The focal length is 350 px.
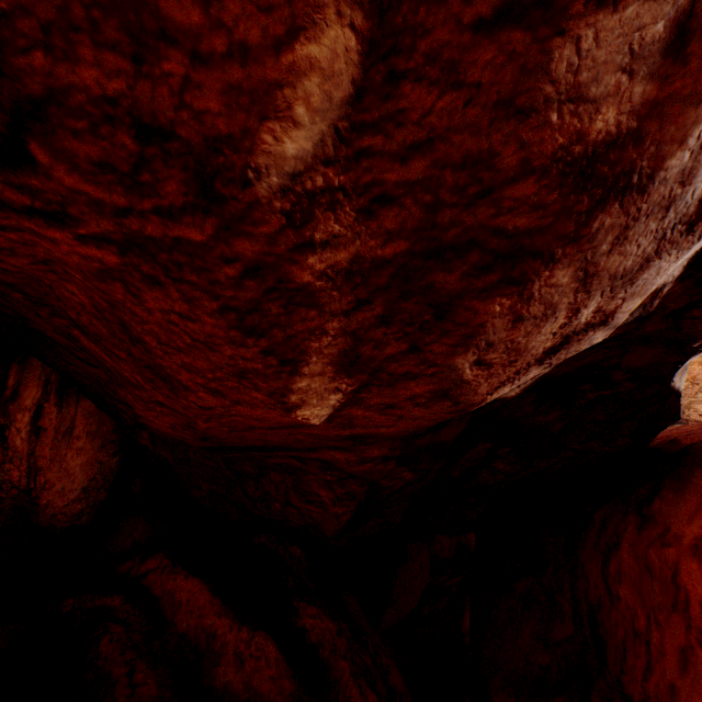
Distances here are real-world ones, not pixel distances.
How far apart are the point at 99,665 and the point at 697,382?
156 feet

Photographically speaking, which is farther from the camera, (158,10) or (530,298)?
(530,298)

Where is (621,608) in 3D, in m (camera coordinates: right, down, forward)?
(3.80, 3.62, 4.93)

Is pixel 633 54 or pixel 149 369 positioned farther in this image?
pixel 149 369

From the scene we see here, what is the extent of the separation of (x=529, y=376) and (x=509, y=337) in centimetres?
103

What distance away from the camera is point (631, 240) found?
8.55 ft

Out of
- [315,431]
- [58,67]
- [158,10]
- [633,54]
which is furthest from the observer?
[315,431]

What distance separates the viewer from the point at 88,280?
2.49 meters

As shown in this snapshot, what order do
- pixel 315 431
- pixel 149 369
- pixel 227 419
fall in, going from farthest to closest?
pixel 315 431 > pixel 227 419 > pixel 149 369

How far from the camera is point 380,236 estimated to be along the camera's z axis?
7.06 ft

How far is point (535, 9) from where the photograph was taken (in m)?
1.48

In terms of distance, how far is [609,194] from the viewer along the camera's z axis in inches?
88.7

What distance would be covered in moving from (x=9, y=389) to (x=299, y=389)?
579 centimetres

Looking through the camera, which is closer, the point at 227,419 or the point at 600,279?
the point at 600,279

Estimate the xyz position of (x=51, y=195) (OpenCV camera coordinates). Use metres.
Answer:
(-1.63, -0.84, 1.90)

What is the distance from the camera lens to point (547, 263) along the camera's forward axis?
8.27 ft

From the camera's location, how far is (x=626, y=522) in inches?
215

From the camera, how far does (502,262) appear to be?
96.0 inches

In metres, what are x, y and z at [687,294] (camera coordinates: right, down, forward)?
(4.00, -0.67, 4.17)

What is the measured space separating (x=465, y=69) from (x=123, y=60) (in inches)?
58.5

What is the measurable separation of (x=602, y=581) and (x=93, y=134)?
7879 mm

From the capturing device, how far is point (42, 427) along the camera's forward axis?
582 cm

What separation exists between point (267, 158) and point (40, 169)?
120cm
